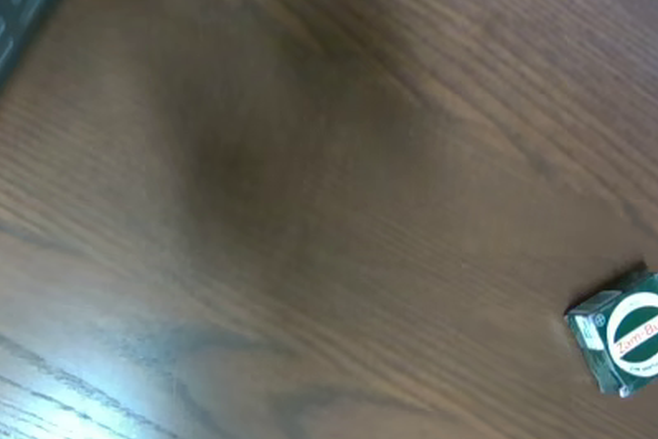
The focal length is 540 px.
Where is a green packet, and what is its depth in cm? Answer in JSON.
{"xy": [625, 324], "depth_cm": 35.0}
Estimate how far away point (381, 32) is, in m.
0.35
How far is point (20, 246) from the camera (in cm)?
31.6
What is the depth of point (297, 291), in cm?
34.1
